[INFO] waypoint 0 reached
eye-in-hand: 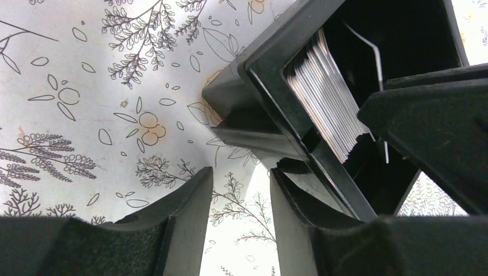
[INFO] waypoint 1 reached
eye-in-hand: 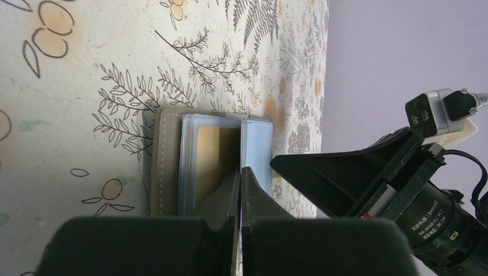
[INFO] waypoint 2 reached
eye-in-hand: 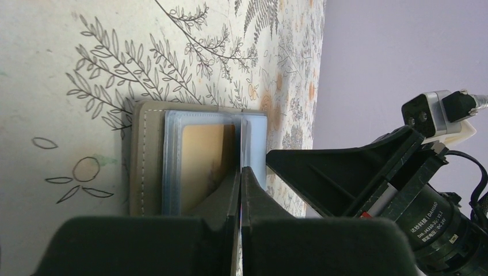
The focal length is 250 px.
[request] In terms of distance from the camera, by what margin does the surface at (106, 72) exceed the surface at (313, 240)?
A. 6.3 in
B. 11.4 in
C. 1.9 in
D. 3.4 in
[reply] C
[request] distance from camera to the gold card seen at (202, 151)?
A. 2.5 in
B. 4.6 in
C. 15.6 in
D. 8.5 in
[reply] B
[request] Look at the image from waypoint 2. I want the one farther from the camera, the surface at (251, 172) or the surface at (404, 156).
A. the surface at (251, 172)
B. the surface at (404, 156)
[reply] B
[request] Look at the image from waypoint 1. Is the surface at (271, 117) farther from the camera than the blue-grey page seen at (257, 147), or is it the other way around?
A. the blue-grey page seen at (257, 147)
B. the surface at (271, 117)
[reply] B
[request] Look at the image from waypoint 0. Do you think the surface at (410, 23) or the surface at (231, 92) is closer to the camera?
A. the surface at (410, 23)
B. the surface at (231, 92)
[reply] B
